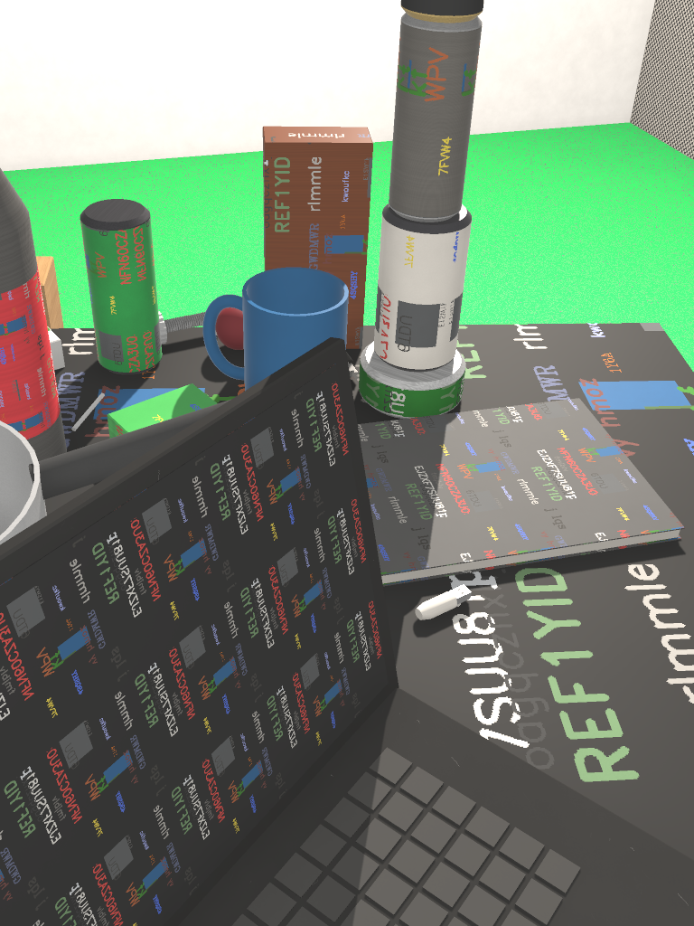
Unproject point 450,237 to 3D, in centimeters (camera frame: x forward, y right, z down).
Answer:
(71.0, 7.4, -16.1)

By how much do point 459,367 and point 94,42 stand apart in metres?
3.171

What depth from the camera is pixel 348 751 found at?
1.693ft

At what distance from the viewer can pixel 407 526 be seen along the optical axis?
665 mm

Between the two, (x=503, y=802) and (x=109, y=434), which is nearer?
(x=503, y=802)

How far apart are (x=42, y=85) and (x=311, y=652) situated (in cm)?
349.1

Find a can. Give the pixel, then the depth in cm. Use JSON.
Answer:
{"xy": [122, 285], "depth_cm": 77.0}

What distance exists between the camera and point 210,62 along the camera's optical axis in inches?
142.99

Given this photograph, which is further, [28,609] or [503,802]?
[503,802]

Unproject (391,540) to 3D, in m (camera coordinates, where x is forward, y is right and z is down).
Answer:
(0.654, 0.029, 0.051)

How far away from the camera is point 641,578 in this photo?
64.9 centimetres

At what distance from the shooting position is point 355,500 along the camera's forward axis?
0.485 meters

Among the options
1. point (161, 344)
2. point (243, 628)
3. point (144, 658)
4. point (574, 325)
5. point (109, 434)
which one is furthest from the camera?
point (574, 325)

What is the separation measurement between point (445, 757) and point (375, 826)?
0.057 m

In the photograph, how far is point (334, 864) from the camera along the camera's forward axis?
46.5 cm

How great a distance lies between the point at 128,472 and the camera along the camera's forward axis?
36.8 cm

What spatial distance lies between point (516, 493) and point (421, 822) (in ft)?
0.910

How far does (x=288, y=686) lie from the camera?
1.541ft
